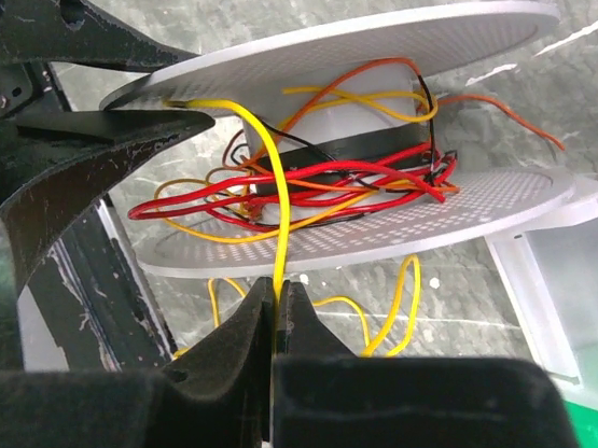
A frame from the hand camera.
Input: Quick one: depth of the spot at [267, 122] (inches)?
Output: 7.6 inches
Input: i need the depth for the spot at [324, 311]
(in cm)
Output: 35.5 centimeters
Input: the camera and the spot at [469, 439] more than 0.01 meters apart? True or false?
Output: true
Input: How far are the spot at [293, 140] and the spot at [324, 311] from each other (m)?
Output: 0.194 meters
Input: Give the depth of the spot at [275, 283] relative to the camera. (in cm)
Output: 14.1 centimeters
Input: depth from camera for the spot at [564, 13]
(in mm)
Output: 273 millimeters
